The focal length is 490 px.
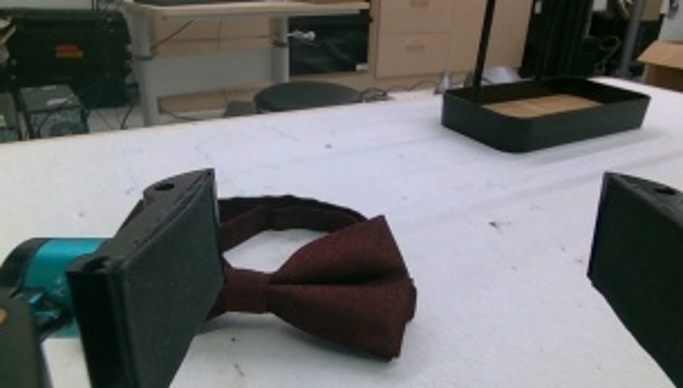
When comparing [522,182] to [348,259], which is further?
[522,182]

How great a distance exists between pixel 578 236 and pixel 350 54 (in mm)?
2758

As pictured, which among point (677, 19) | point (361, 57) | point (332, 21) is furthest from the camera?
point (677, 19)

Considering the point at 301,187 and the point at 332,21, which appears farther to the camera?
the point at 332,21

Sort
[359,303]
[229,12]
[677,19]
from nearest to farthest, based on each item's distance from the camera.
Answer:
[359,303], [229,12], [677,19]

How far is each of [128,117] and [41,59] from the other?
46.1 cm

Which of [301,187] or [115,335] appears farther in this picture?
[301,187]

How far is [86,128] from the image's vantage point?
60.09 inches

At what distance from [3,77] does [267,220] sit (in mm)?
2514

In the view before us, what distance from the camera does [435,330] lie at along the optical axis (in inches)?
7.77

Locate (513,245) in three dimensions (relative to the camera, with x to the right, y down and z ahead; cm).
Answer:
(9.2, 2.7, 25.8)

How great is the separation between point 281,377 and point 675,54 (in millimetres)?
2330

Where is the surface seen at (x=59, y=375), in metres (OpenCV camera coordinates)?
(-0.098, 0.063, 0.173)

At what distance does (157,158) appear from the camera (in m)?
0.35

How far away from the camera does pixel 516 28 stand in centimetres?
330.0

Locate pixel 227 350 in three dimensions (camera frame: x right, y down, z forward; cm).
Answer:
(-4.3, 5.8, 18.5)

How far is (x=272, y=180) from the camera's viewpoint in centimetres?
32.3

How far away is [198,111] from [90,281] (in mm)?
2575

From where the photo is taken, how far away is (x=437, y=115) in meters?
0.47

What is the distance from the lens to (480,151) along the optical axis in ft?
1.26

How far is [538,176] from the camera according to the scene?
1.135ft

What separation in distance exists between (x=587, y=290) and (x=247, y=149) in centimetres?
25.3

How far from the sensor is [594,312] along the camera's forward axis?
0.685 ft
